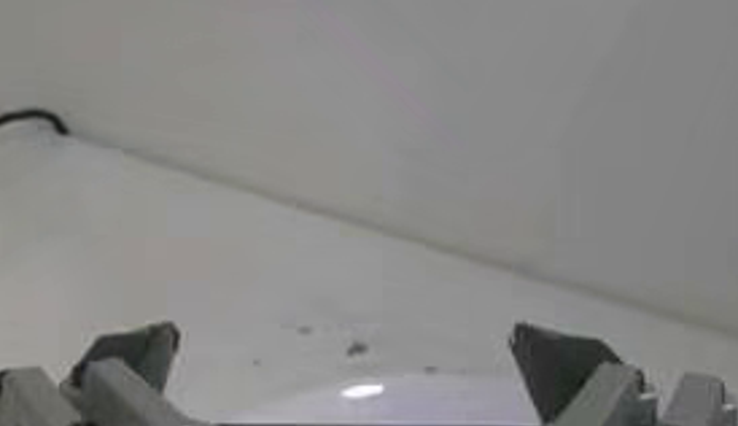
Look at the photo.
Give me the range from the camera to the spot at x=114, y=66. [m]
0.638
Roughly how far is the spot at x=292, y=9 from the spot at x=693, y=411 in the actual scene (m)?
0.457
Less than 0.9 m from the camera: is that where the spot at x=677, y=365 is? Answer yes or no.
yes
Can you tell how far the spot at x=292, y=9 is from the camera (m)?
0.581
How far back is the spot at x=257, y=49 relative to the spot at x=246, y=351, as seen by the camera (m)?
0.156
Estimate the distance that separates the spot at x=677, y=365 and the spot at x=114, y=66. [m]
0.427
